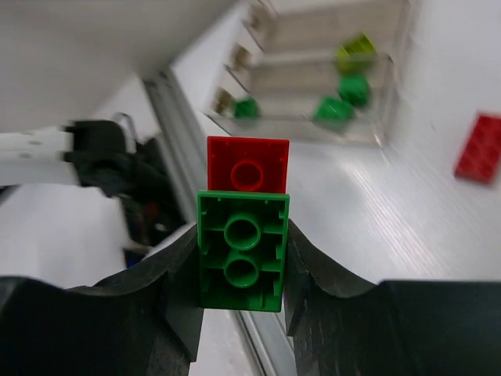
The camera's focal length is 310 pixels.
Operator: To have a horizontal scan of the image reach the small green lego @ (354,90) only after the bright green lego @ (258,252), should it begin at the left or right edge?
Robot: left
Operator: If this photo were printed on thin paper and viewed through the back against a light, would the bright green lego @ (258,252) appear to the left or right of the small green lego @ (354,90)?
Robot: right
